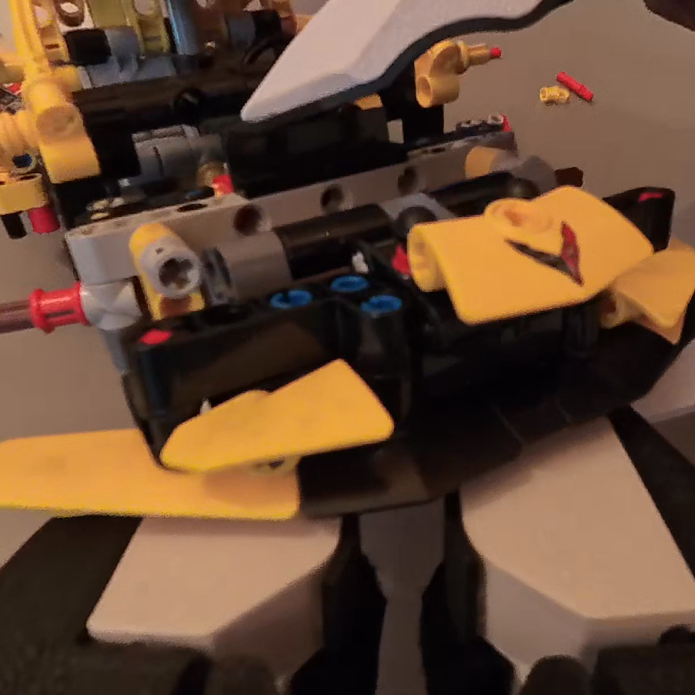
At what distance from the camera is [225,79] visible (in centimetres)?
14.0

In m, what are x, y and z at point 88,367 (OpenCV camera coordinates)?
(-0.079, 0.006, 0.204)

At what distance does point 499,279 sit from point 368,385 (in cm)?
2.1

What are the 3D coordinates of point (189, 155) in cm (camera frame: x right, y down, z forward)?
(-3.3, -4.1, 13.8)

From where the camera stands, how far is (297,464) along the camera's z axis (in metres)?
0.084

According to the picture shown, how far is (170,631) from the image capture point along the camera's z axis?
6.6cm

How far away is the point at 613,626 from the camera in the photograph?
0.203ft

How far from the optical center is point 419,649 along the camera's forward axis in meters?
0.165

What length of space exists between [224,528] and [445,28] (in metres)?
0.075

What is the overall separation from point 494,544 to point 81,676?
0.044m

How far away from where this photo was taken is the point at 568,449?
0.084m

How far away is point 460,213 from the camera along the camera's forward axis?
3.75 inches

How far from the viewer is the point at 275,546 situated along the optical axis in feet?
0.243

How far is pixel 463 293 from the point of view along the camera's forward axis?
0.235ft

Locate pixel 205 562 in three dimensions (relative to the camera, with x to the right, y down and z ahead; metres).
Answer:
(-0.015, 0.024, 0.073)
